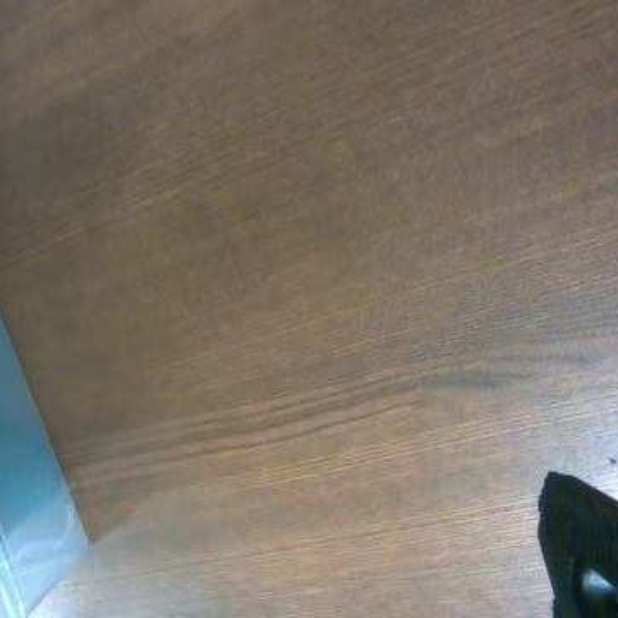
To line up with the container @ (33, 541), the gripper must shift left.
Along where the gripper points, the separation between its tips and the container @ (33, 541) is nineteen centimetres.
